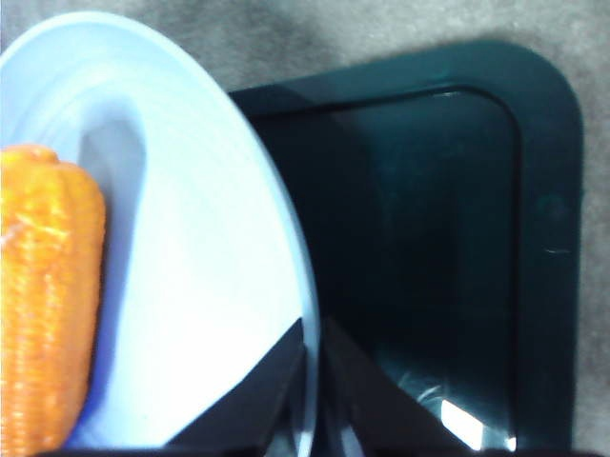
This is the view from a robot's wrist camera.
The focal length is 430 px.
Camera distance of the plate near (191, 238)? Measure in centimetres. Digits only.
14.9
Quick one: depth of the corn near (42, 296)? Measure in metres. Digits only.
0.150
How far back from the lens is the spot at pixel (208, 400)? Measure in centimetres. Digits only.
15.1
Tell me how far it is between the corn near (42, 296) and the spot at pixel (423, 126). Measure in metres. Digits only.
0.138
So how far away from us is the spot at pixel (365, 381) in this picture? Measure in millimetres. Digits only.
83
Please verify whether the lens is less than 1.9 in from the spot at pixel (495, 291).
Nope
